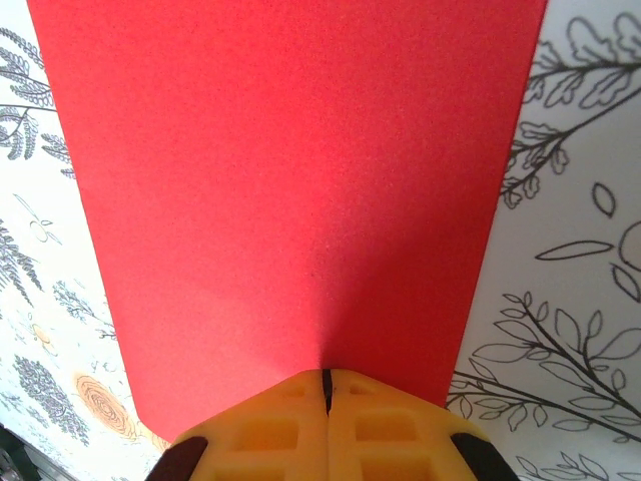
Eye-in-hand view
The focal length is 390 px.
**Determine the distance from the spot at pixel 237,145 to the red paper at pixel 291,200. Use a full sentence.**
A string stretched from the spot at pixel 237,145 to the red paper at pixel 291,200 would measure 0.015 m.

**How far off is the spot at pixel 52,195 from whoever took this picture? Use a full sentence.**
The scene depth at the spot at pixel 52,195 is 0.115 m.

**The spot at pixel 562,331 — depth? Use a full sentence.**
From the viewpoint of this photo, the spot at pixel 562,331 is 0.062 m away.

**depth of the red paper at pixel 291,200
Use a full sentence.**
Along the camera's viewing axis, the red paper at pixel 291,200 is 0.073 m out.

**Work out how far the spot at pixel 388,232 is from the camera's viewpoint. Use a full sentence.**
From the lens, the spot at pixel 388,232 is about 0.067 m away.

